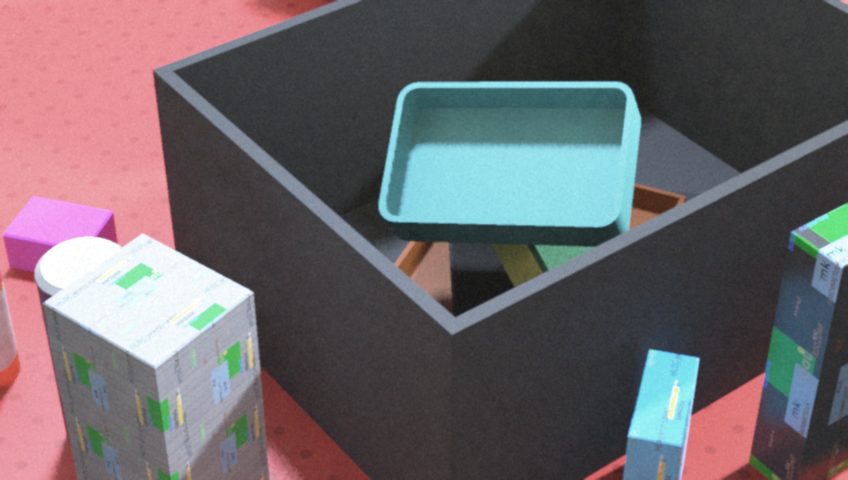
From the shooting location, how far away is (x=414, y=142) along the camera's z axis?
100.1 cm

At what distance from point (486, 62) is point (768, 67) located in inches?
7.78

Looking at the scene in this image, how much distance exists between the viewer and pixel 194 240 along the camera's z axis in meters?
1.028

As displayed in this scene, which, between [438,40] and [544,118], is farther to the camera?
[438,40]

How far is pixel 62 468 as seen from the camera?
3.112 ft

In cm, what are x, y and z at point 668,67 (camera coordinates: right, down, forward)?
(18.3, -12.9, 119.5)

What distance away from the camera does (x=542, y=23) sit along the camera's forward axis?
1.160 meters

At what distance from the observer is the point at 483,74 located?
115.0 cm

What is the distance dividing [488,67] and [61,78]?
0.360m

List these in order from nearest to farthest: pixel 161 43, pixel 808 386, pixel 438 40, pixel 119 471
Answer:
pixel 119 471 < pixel 808 386 < pixel 438 40 < pixel 161 43

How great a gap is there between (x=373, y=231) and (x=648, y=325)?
11.03 inches

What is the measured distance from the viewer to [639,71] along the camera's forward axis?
1225 mm

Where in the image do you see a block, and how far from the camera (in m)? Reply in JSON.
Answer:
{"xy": [53, 229], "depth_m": 1.078}

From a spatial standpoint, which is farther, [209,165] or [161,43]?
[161,43]

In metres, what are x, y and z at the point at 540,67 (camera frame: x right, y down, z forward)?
(0.086, -0.128, 1.184)

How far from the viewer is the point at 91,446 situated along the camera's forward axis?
823 mm

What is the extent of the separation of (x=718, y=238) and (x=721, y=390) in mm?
135

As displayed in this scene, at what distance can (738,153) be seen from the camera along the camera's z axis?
3.829ft
